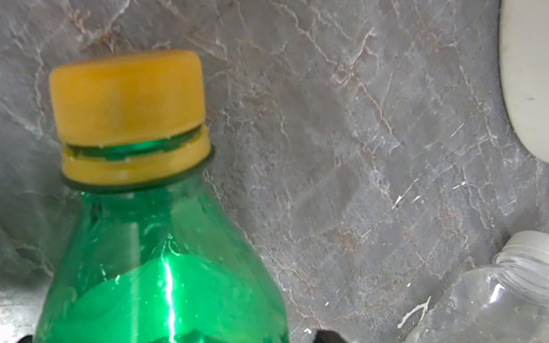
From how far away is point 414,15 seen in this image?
150mm

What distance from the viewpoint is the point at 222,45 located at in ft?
0.348

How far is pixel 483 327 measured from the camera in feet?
0.697

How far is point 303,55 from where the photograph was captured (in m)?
0.125

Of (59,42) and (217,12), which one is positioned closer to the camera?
(59,42)

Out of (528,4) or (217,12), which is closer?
(217,12)

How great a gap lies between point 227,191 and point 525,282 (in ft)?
0.585

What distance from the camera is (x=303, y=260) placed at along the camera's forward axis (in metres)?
0.158

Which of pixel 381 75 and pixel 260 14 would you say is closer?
pixel 260 14

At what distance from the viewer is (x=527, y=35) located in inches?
6.87

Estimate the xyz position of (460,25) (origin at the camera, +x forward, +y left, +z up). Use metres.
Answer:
(0.168, -0.072, 0.056)

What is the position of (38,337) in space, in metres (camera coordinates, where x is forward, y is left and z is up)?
(0.071, 0.053, -0.035)

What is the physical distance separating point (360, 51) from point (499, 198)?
14.1 centimetres

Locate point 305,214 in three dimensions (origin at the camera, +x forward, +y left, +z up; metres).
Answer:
(0.150, -0.010, -0.015)

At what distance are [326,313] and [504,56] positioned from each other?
0.432 ft

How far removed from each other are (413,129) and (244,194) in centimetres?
8.4

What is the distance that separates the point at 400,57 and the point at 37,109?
0.131 m

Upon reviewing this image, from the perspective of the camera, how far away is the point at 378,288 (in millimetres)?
198

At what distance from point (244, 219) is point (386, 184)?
0.072 metres

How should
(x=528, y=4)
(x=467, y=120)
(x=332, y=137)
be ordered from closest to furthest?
(x=332, y=137) → (x=528, y=4) → (x=467, y=120)

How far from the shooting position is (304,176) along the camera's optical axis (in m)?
0.143

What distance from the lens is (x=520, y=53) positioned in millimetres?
181

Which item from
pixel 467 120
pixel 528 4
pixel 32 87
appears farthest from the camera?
pixel 467 120
